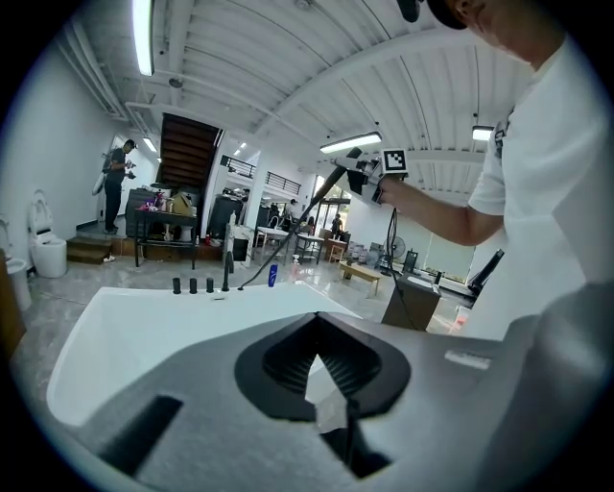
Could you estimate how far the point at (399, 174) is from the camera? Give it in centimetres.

31.7 centimeters

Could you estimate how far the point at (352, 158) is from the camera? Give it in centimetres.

37.1 centimeters

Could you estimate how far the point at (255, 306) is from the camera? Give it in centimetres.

83.6 centimeters

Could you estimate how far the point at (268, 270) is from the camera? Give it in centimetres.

294.0 centimeters

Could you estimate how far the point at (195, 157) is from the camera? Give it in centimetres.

279.2 centimeters

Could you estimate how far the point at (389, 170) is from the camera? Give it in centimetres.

30.9 centimeters

